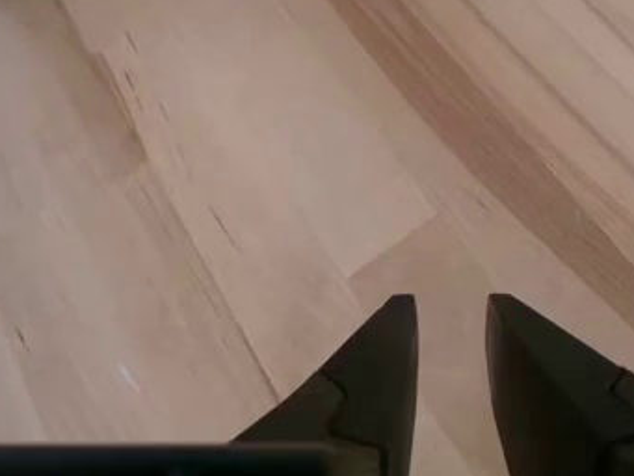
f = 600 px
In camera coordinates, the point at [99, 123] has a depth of 30.4 centimetres.
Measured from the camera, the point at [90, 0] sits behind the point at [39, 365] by 5.2 centimetres.
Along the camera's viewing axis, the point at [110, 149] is 29.8 centimetres out.
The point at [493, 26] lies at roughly 25.4 centimetres from the camera.
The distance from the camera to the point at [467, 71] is 25.2 centimetres.
